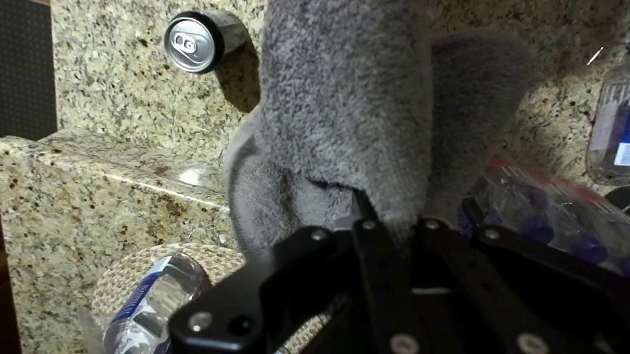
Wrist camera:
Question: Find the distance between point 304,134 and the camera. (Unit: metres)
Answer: Maybe 0.163 metres.

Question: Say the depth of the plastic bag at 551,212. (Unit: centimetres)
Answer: Somewhere near 40.4 centimetres.

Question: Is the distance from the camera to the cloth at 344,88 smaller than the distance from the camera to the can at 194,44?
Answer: Yes.

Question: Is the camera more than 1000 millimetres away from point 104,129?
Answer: No.

